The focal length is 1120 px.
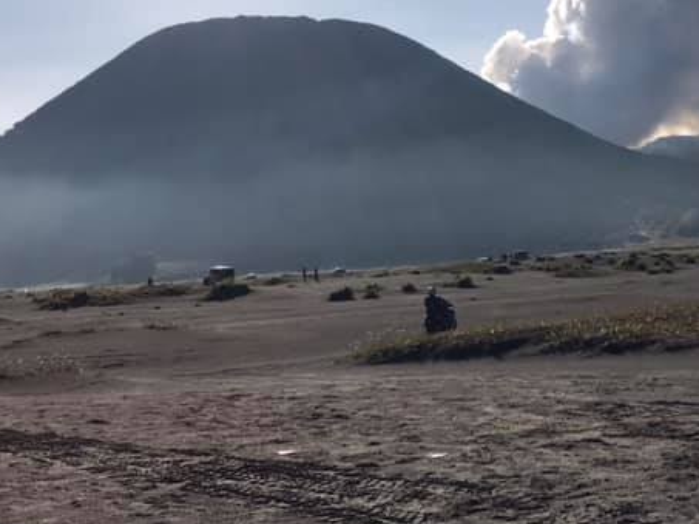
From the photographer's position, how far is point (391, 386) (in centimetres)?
1870

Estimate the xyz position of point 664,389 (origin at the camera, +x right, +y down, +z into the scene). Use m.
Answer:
(4.42, 1.81, 15.42)

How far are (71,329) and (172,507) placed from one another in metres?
34.9

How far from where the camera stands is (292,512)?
9.31 metres

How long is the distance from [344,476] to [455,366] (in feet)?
40.0

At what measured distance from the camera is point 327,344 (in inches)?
1238

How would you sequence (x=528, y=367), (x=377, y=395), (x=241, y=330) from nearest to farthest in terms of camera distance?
(x=377, y=395) < (x=528, y=367) < (x=241, y=330)

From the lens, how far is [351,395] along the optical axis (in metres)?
17.6

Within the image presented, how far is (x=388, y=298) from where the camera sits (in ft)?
177

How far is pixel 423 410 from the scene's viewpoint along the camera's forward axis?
49.1 ft

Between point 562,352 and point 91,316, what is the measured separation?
35.1 m

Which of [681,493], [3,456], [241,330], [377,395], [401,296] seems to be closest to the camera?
[681,493]

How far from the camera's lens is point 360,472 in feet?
35.4

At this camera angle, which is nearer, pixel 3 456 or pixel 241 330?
pixel 3 456

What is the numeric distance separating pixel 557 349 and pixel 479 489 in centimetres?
1330

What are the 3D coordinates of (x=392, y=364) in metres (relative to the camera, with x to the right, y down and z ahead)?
(0.94, 2.20, 24.08)

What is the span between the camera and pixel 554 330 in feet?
78.4

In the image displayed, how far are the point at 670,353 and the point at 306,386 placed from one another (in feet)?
22.1

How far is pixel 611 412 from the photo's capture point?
1352cm

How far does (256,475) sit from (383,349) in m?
14.6

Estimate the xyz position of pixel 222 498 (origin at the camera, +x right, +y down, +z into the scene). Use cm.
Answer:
(-109, 208, 1012)

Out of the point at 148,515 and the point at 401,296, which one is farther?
the point at 401,296

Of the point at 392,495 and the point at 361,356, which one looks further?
the point at 361,356
